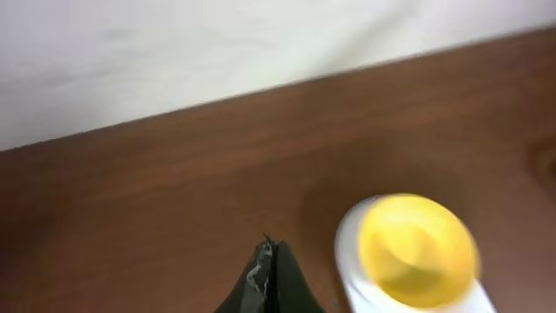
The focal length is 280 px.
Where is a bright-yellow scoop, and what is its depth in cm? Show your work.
Pixel: (418, 249)
Edge pixels: (387, 293), (446, 209)
Span in pixels = sqrt((446 - 387)**2 + (293 - 209)**2) = 103 px
Actual span ~ 11.5 cm
Depth = focal length * actual span / span in pixels = 280 * 11.5 / 103 = 31.3 cm
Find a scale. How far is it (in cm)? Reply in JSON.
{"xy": [361, 296], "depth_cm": 33.6}
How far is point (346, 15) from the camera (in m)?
0.44
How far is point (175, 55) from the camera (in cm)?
43.3
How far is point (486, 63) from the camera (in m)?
0.53
